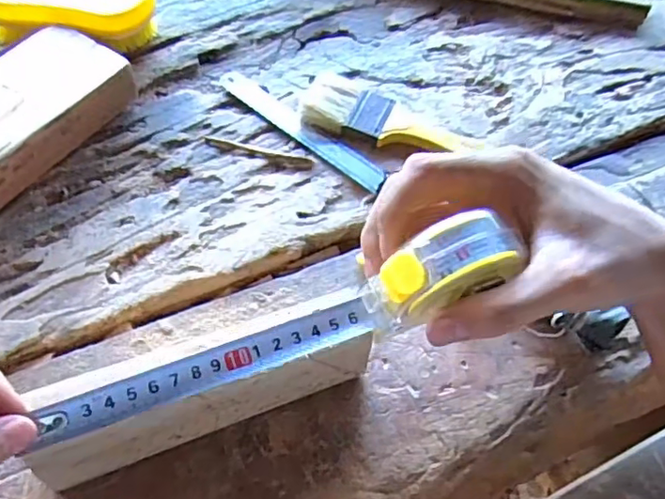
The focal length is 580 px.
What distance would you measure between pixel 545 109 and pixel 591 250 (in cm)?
24.1

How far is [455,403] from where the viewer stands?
0.330 meters

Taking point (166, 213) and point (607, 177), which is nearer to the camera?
point (166, 213)

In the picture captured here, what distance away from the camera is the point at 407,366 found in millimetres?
339

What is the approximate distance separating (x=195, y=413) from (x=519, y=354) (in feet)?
0.625

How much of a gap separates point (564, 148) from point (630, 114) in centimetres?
6.9

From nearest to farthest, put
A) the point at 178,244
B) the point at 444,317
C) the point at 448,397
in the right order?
the point at 444,317 → the point at 448,397 → the point at 178,244

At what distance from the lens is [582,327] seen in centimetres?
34.6

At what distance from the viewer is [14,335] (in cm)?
32.1

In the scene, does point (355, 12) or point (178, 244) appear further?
point (355, 12)

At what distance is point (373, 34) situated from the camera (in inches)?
19.76

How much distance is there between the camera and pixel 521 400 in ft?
1.097

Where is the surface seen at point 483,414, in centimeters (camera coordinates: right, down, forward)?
(8.2, 9.1, 32.7)

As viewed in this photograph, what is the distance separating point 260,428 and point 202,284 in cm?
9.7

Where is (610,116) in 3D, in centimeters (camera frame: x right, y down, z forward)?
(21.3, -10.2, 46.7)

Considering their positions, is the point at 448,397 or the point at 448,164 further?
the point at 448,397

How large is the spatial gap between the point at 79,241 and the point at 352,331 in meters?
0.193

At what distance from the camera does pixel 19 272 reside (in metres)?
0.345

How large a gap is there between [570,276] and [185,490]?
21.0 centimetres

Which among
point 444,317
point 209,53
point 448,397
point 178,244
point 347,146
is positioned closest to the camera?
point 444,317

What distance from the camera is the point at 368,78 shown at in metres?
0.469

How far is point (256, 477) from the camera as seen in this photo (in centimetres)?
29.7

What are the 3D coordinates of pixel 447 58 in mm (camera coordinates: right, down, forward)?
(94, -157, 489)
